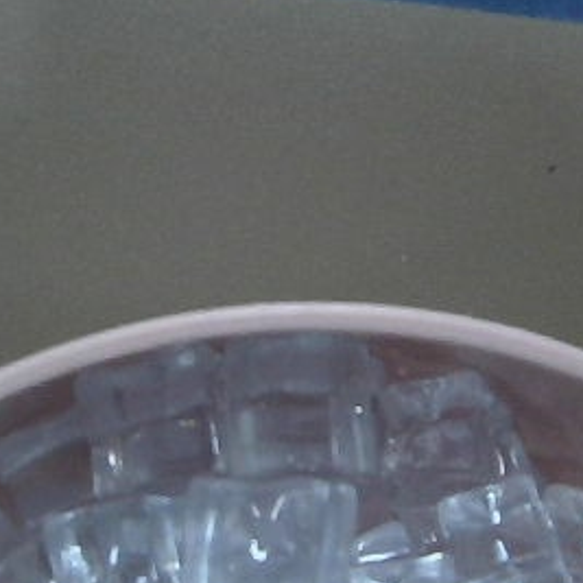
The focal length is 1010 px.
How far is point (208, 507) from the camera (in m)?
0.167
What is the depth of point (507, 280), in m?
0.230
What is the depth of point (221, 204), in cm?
22.8
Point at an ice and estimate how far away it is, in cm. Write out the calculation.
Pixel: (300, 389)
Edge pixels: (224, 403), (372, 406)
Span in the image = √((372 − 224)² + (406 − 403)²) = 148 px
Real span ≈ 2.6 cm
Distance from the camera = focal length × real span / span in the image = 1010 × 2.6 / 148 = 17.7 cm
